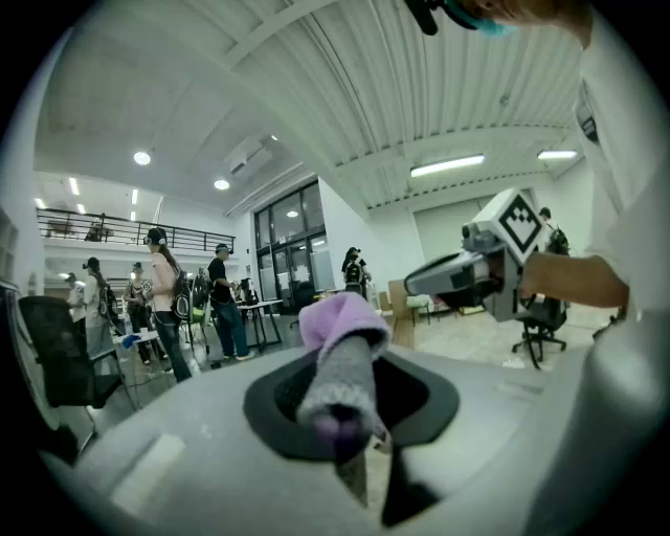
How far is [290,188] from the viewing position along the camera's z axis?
5356mm

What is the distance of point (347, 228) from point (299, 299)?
240.0 centimetres

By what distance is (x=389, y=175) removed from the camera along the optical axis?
2.757 metres

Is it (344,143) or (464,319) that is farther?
(464,319)

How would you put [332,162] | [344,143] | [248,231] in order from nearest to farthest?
[344,143]
[332,162]
[248,231]

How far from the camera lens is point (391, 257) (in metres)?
3.995

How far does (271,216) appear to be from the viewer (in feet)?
19.674

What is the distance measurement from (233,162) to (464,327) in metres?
7.427

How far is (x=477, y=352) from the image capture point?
1.542m

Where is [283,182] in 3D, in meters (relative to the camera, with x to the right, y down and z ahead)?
(-2.280, -3.098, 5.291)

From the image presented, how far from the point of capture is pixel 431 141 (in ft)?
5.715

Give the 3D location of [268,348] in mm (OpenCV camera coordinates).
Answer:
(-1284, 1399, 2354)

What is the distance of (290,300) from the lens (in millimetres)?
5408

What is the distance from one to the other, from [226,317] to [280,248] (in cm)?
408.9

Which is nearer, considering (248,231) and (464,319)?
(464,319)

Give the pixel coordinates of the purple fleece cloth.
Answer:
[340,357]

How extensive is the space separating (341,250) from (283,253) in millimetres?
2505

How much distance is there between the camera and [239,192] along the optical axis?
5781 mm
